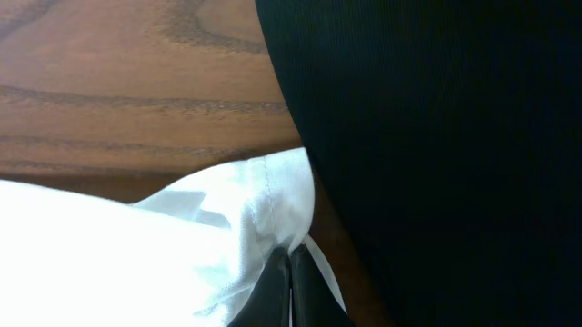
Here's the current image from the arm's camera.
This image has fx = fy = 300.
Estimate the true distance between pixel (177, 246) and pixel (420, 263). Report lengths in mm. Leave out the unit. 80
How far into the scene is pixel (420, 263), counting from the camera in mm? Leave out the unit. 87
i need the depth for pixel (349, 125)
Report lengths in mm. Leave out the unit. 95
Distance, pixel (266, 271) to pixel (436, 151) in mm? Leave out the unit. 61
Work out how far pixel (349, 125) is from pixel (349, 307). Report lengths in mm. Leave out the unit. 58
